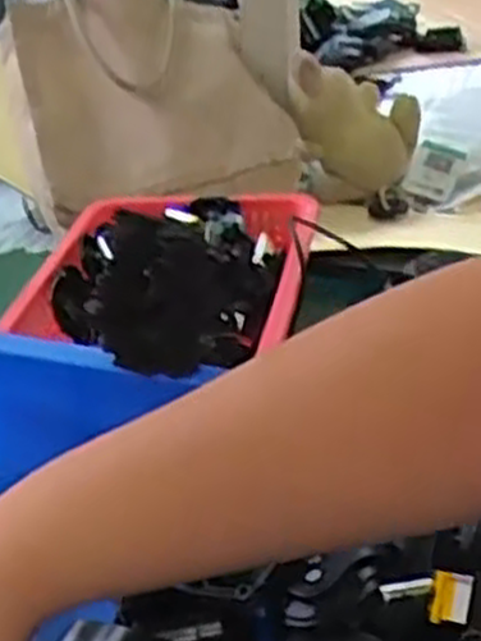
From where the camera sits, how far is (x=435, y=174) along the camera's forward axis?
0.861 metres

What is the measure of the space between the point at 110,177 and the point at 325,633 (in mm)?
482

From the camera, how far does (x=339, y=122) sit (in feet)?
2.716

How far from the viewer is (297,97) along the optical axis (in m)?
0.824

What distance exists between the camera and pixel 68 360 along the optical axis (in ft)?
1.641

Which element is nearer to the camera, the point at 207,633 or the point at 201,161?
the point at 207,633

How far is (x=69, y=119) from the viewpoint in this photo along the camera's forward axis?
0.785m

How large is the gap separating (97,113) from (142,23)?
0.290 ft

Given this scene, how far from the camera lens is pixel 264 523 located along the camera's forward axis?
325 mm

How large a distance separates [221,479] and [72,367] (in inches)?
7.66

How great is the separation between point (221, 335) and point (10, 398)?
0.408 ft

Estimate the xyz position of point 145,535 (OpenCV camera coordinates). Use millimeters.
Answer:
(-32, 71, 329)

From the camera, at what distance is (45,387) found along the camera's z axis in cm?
51.2

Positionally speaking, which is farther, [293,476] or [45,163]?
[45,163]

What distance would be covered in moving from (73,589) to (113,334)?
17.7 cm

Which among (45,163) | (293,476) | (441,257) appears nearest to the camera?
(293,476)

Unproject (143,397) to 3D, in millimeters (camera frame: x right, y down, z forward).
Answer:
(-48, 38, 496)

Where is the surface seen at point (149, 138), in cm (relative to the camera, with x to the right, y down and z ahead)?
(-7.0, -13.8, 78.6)

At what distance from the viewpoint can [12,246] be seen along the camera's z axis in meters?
0.848

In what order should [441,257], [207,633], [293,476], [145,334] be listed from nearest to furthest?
[293,476] < [207,633] < [145,334] < [441,257]

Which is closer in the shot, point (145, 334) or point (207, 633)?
point (207, 633)

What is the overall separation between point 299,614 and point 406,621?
41 mm

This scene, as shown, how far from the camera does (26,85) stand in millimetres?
807
